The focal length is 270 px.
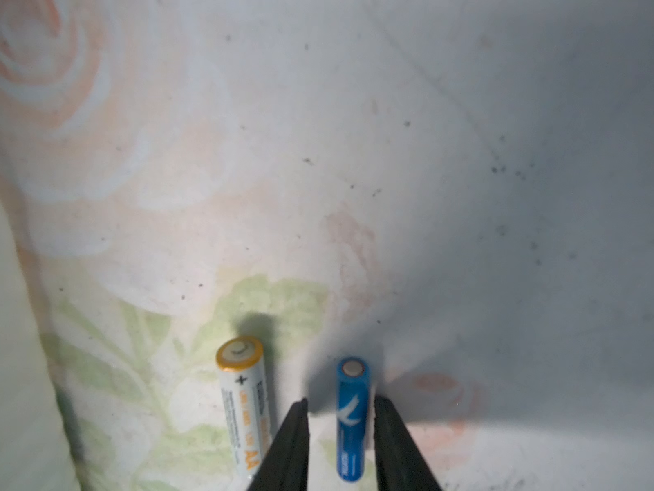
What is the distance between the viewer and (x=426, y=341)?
8.3 cm

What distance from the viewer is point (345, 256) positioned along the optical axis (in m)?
0.08

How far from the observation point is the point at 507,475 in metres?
0.09

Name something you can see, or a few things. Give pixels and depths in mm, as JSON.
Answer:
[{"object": "blue battery", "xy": [350, 424], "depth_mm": 85}, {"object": "white-and-orange AA battery", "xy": [245, 404], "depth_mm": 87}, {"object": "floral tabletop", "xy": [489, 212], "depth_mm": 68}]

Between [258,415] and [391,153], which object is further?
[258,415]

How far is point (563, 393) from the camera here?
0.08m

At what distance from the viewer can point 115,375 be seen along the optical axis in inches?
4.37

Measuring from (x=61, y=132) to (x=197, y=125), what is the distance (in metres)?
0.04

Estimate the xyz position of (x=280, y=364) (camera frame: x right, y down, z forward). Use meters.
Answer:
(-0.016, 0.038, 0.095)

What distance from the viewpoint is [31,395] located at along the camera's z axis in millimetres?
102

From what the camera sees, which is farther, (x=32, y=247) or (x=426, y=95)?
(x=32, y=247)

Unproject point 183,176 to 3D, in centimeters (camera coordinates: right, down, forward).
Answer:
(-4.0, -1.8, 7.9)

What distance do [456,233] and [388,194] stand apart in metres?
0.02

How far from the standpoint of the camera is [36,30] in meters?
0.07

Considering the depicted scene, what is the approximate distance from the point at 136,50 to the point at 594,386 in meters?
0.15

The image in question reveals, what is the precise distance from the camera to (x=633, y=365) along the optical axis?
0.244 feet
